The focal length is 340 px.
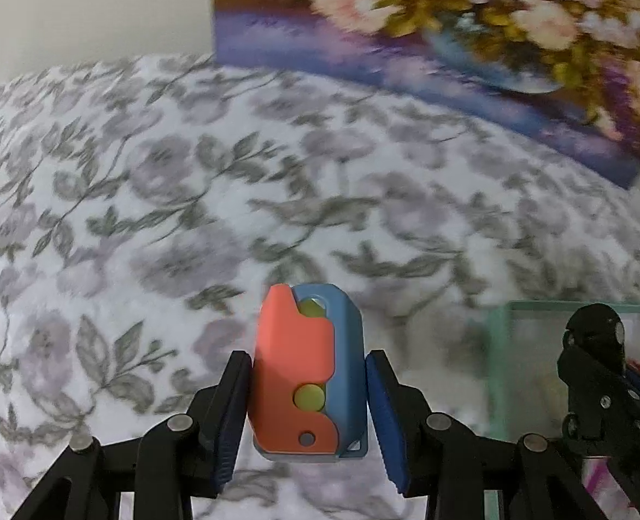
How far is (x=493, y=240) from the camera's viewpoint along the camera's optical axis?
0.255 meters

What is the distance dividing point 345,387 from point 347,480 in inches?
4.46

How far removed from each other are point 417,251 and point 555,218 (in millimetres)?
175

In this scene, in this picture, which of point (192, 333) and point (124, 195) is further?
point (124, 195)

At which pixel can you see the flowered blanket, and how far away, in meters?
(115, 226), 0.231 meters

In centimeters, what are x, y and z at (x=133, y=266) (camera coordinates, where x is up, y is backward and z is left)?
(-0.4, -20.6, 12.8)

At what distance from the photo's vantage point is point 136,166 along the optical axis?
0.260 meters

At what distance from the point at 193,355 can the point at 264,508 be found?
0.349ft

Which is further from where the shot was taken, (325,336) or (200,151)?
(200,151)

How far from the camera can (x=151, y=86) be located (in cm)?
31.6

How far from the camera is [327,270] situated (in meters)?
0.230

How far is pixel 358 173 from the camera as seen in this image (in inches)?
10.70

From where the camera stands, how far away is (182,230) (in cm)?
23.3

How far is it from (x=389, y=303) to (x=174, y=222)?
0.553 feet

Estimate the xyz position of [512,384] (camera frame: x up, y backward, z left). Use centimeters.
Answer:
(-8.7, -20.1, -14.0)

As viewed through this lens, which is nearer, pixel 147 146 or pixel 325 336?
pixel 325 336

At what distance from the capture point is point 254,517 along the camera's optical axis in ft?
0.501

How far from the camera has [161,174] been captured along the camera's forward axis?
257mm
